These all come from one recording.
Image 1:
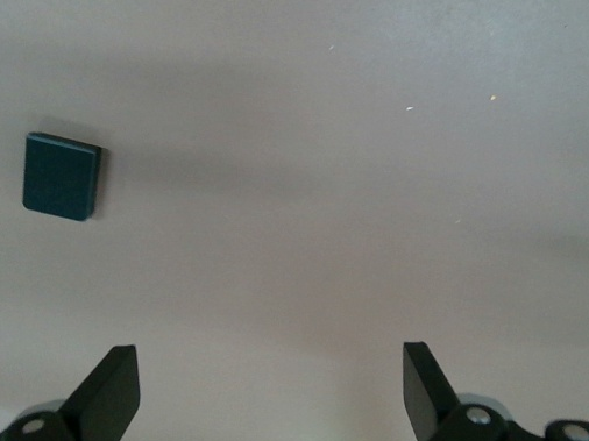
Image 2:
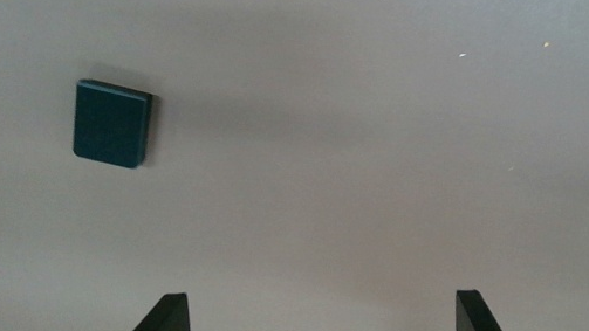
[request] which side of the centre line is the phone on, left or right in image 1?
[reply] left
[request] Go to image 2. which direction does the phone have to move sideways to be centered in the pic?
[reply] right
